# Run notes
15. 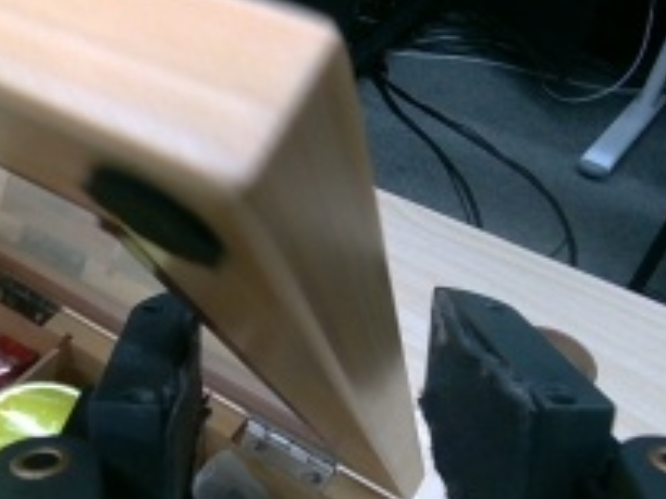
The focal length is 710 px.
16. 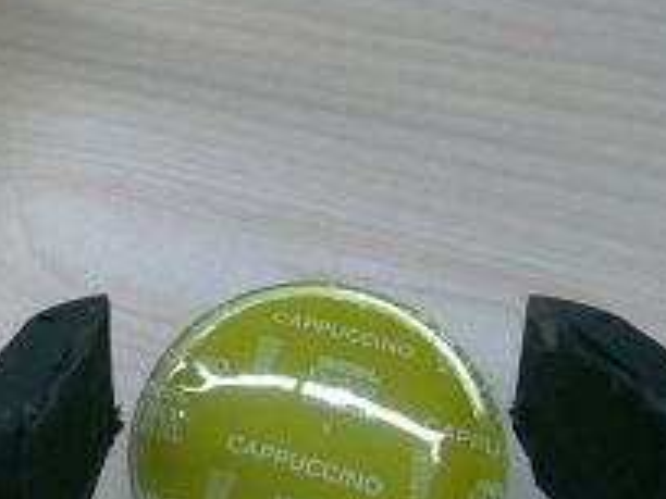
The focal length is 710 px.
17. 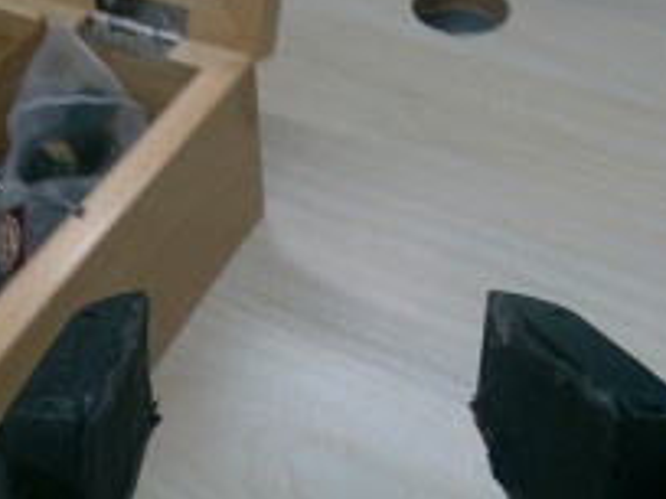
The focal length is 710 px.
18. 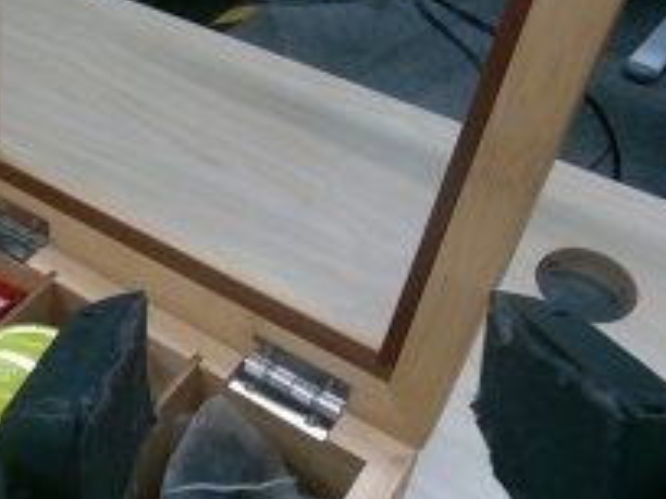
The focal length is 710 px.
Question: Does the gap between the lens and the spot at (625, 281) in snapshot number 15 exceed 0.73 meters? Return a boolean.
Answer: True

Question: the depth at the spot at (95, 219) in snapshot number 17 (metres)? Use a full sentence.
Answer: The scene depth at the spot at (95, 219) in snapshot number 17 is 0.19 meters.

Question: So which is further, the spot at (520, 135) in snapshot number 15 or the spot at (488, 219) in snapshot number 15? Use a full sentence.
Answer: Of the spot at (520, 135) in snapshot number 15 and the spot at (488, 219) in snapshot number 15, the camera is farther from the spot at (520, 135) in snapshot number 15.

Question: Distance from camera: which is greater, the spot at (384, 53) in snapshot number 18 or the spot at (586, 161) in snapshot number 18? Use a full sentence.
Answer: When the spot at (384, 53) in snapshot number 18 and the spot at (586, 161) in snapshot number 18 are compared by camera distance, the farther is the spot at (586, 161) in snapshot number 18.

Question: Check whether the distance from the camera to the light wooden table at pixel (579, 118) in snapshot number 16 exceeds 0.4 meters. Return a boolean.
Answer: False

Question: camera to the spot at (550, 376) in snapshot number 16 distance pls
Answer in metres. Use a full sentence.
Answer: The spot at (550, 376) in snapshot number 16 is at a depth of 0.09 meters.

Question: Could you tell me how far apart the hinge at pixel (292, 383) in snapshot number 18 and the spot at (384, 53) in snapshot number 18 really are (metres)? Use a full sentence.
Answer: The distance separating the hinge at pixel (292, 383) in snapshot number 18 and the spot at (384, 53) in snapshot number 18 is roughly 0.11 meters.

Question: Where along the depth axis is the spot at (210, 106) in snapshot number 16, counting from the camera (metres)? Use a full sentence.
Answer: The spot at (210, 106) in snapshot number 16 has a depth from the camera of 0.19 meters.

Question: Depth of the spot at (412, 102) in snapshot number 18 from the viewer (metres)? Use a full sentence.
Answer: The camera is separated from the spot at (412, 102) in snapshot number 18 by 0.21 meters.

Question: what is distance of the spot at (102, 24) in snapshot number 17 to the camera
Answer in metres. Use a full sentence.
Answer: As far as I can tell, the spot at (102, 24) in snapshot number 17 is 0.25 meters from the camera.

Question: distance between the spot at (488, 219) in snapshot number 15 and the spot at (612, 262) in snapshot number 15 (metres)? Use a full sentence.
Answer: The distance of the spot at (488, 219) in snapshot number 15 from the spot at (612, 262) in snapshot number 15 is about 0.25 meters.

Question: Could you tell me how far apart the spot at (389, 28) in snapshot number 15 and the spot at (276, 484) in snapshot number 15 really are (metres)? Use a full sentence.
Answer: The spot at (389, 28) in snapshot number 15 and the spot at (276, 484) in snapshot number 15 are 1.79 meters apart.

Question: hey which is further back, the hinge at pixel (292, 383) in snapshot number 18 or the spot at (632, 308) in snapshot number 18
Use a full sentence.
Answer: Depth comparison of the hinge at pixel (292, 383) in snapshot number 18 and the spot at (632, 308) in snapshot number 18: the farther is the spot at (632, 308) in snapshot number 18.

